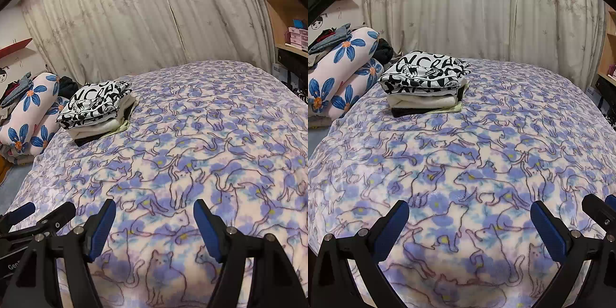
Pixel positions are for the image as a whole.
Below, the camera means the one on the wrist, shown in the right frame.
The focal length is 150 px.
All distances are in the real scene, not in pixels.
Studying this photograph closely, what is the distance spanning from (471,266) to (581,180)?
359 millimetres

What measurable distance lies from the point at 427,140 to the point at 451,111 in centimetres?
15.8

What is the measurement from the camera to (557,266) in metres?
0.160

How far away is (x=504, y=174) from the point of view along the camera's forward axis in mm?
321

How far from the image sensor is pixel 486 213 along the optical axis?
0.831ft

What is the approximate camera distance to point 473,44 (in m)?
1.084

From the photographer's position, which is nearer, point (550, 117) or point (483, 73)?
point (550, 117)

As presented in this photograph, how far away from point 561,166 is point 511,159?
0.155m

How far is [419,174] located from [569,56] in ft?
4.910

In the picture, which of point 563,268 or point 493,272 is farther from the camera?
point 493,272

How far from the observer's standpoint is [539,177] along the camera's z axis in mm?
313

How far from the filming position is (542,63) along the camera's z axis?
3.493ft

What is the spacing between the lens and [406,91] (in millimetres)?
437

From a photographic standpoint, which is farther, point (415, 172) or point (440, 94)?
point (440, 94)

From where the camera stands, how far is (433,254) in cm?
19.2

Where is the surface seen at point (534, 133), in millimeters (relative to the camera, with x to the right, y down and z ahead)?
(234, -69, 428)

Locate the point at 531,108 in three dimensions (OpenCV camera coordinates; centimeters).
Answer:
(28.2, -18.9, 52.7)
